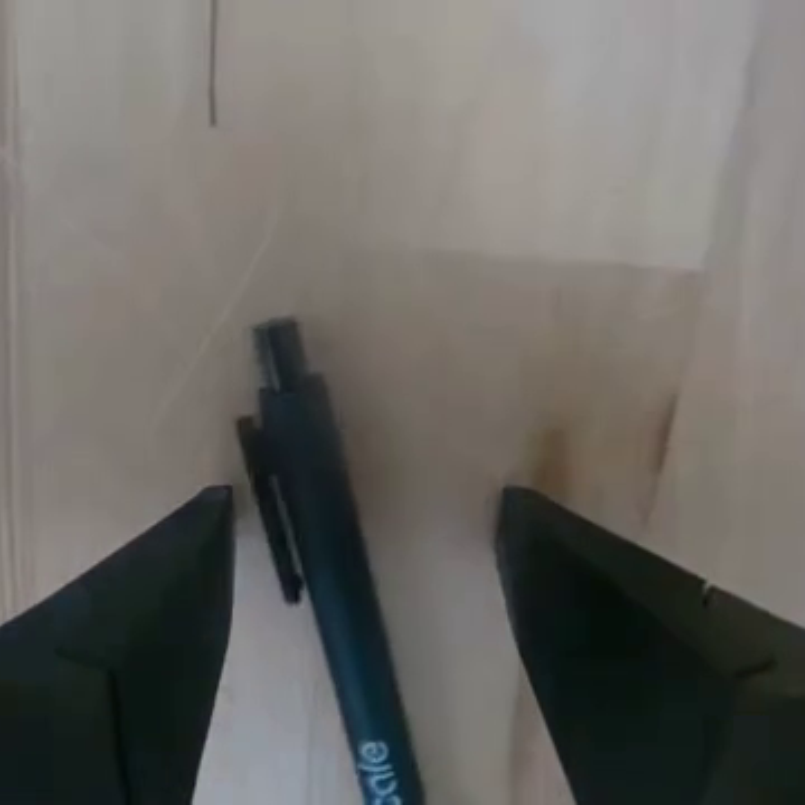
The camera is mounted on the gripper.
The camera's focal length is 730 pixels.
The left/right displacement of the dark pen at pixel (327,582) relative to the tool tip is 7 mm to the left.
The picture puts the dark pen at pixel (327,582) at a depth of 101 mm.
